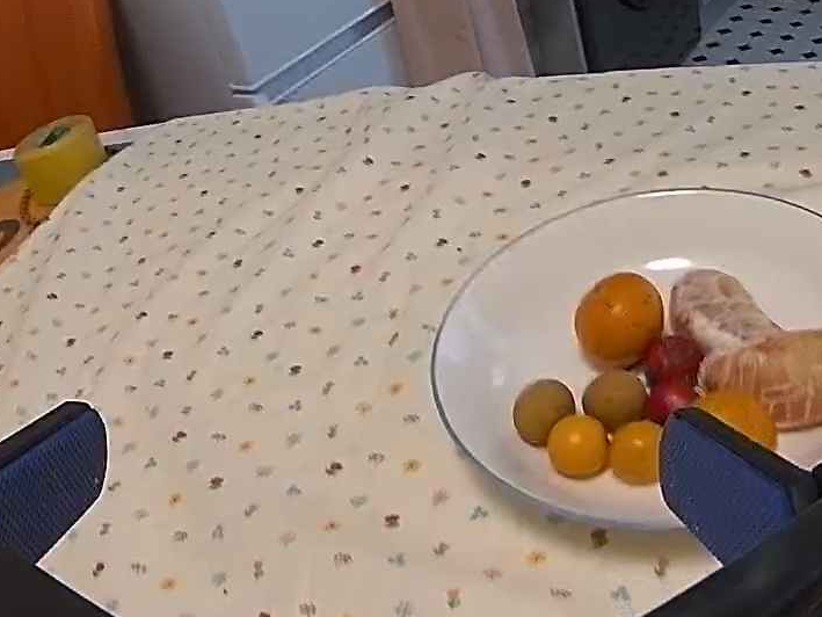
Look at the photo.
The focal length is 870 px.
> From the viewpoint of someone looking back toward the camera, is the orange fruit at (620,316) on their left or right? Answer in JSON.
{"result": "left"}
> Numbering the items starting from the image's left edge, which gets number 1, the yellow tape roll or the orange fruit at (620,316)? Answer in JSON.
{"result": "the yellow tape roll"}
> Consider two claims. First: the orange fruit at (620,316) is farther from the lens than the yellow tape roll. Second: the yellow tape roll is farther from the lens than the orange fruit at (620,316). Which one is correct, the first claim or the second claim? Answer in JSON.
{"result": "the second claim"}
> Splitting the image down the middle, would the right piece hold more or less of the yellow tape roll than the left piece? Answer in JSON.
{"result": "less"}
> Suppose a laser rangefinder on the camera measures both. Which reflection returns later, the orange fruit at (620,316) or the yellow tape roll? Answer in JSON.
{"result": "the yellow tape roll"}
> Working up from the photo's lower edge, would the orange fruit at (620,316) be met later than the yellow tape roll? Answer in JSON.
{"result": "no"}
